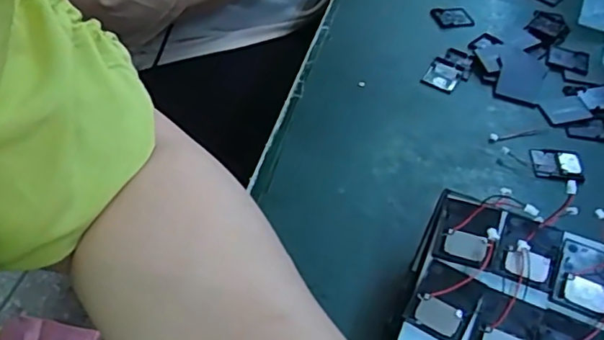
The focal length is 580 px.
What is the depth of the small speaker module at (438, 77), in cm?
43.0
